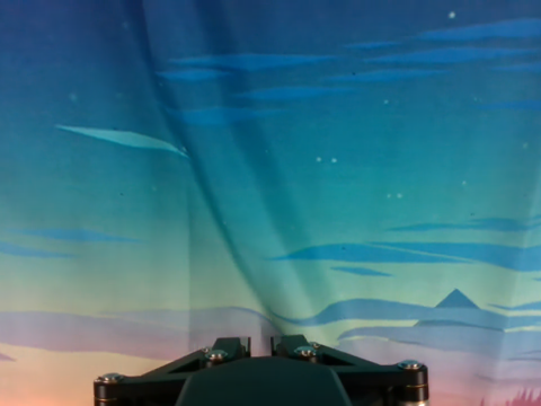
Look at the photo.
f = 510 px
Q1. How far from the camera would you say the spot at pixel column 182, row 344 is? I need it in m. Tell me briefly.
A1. 0.29 m from the camera.

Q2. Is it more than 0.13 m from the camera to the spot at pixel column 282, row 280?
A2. Yes

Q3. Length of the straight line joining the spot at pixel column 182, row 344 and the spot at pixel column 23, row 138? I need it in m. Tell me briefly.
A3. Estimated: 0.14 m.

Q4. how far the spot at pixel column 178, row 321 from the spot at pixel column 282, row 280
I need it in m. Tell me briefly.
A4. 0.06 m or so.

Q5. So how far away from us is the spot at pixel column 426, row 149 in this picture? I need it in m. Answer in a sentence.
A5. That's 0.28 m.

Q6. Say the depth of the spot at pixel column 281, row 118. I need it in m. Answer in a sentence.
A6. It's about 0.26 m away.

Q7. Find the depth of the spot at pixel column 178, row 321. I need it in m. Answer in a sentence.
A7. I'd say 0.29 m.

